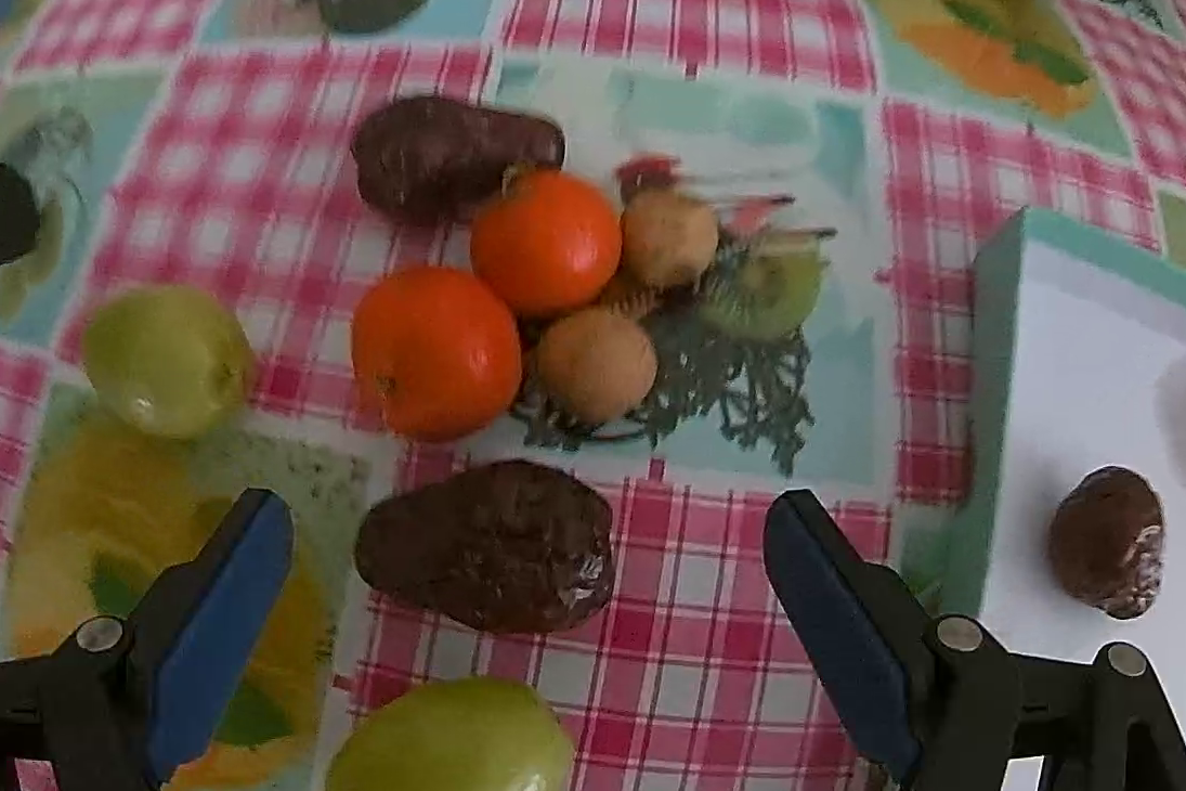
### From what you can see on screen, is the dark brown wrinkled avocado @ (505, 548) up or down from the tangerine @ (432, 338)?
down

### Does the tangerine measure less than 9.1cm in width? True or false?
true

